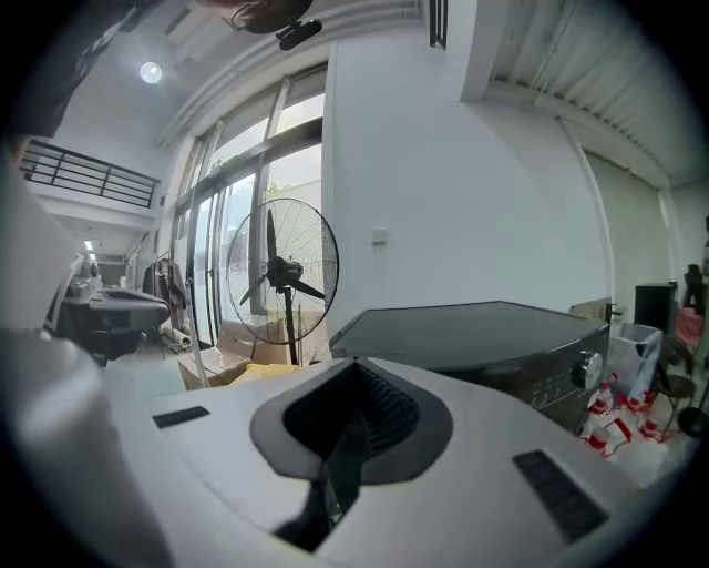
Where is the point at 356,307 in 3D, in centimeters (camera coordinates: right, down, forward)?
(-0.6, 19.3, 106.3)

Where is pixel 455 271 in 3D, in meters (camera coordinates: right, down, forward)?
(0.584, -0.038, 0.912)

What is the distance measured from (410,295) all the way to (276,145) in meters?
2.20

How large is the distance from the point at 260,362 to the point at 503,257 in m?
1.74

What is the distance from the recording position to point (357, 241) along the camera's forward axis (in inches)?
41.99

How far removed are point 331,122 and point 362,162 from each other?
0.56 meters

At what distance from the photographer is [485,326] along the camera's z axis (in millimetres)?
335

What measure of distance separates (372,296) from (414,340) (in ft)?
2.35

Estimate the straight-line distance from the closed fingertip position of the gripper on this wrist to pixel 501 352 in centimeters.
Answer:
25.3

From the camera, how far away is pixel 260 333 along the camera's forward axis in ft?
3.56

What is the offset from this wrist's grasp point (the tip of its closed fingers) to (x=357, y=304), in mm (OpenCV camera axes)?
(8, 118, 955)

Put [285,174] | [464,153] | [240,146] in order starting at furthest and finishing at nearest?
[240,146] > [285,174] > [464,153]

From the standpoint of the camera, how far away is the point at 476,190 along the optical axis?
0.87 meters

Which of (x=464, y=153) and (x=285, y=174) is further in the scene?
(x=285, y=174)

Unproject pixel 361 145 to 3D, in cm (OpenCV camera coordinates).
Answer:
(3.3, -97.6, 106.2)

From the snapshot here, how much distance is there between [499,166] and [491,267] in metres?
0.72

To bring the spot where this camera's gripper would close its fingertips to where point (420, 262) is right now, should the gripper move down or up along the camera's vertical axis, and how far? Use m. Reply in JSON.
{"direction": "up", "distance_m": 0.144}

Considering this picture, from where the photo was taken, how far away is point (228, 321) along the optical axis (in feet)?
3.90

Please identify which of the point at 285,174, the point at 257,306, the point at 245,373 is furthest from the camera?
the point at 285,174

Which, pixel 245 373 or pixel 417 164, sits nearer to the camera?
pixel 245 373

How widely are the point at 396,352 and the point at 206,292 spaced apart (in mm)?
2722

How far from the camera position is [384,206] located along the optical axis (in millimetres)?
1023

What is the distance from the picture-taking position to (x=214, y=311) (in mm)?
1853

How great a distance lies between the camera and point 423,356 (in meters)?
0.24

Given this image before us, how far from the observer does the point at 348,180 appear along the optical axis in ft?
3.56

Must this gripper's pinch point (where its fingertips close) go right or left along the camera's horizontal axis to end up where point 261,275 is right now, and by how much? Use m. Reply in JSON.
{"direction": "left", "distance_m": 0.511}

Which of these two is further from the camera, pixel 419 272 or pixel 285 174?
pixel 285 174
